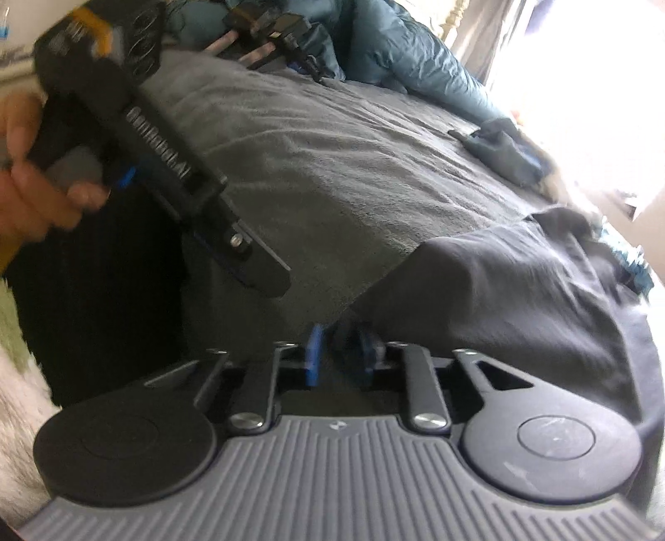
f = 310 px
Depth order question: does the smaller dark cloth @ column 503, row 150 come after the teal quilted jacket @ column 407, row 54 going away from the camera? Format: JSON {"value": false}
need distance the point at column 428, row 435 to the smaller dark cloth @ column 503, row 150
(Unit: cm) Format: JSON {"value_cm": 65.7}
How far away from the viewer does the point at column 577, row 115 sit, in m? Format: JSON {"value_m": 1.744}
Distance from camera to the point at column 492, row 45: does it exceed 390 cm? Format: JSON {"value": false}
